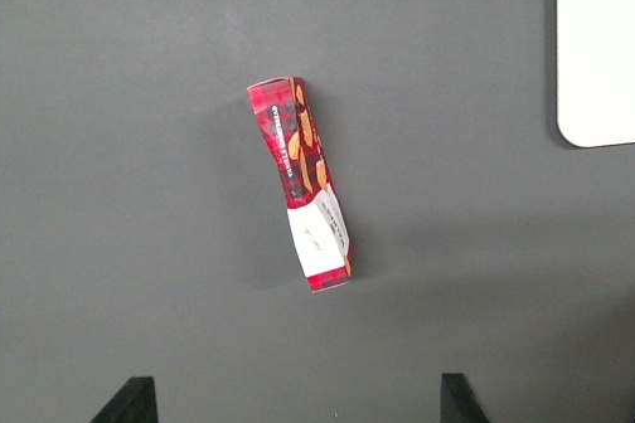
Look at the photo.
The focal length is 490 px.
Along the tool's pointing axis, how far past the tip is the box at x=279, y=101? 12.8 inches
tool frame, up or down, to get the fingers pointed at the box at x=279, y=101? up
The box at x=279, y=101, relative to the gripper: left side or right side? left
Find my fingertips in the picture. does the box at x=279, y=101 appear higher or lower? higher
